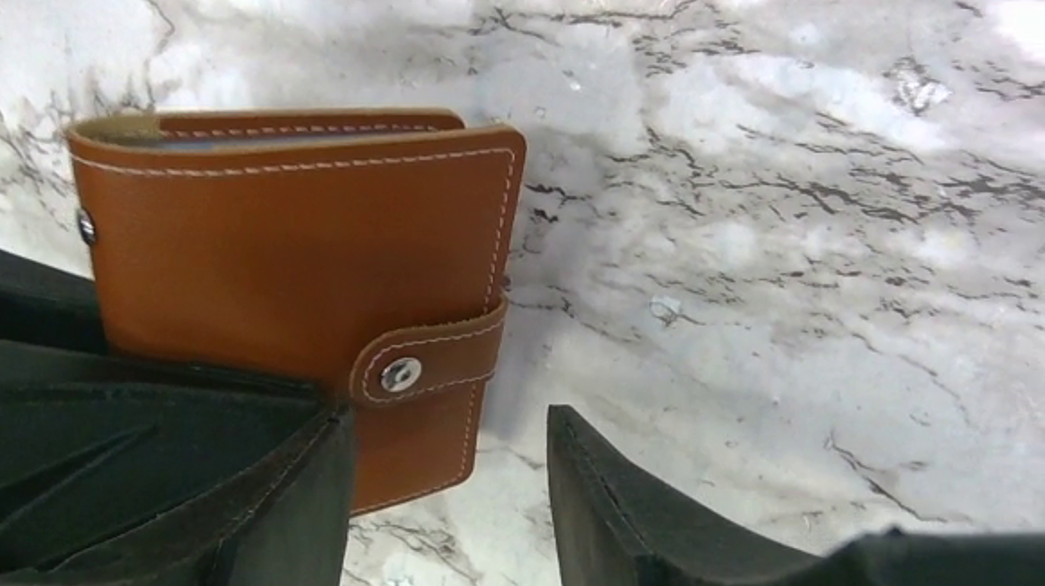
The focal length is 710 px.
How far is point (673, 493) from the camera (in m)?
0.095
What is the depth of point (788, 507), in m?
0.173
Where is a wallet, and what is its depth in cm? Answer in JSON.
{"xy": [322, 245], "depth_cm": 13.0}
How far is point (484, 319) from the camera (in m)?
0.155
